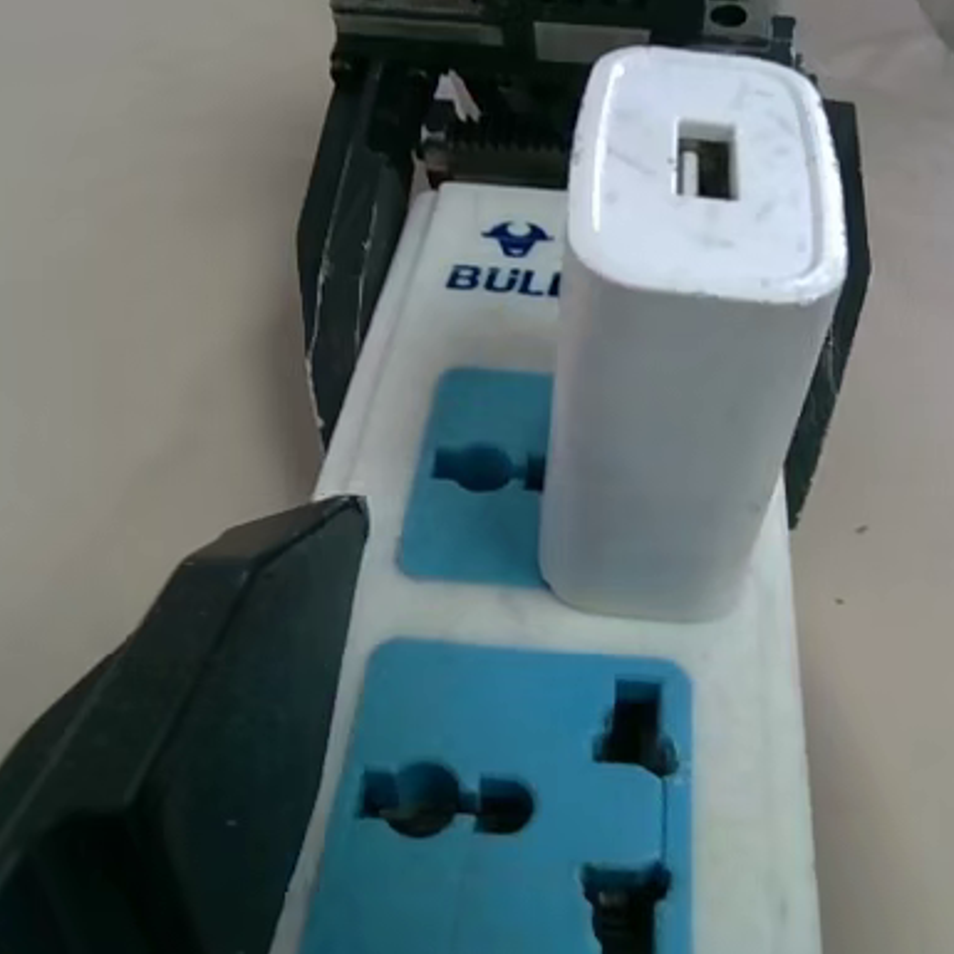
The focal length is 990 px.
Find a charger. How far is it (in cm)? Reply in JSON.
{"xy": [690, 335], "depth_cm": 7.7}
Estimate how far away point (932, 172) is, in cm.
23.6
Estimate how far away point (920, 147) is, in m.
0.244
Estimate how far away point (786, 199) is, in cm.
8.2
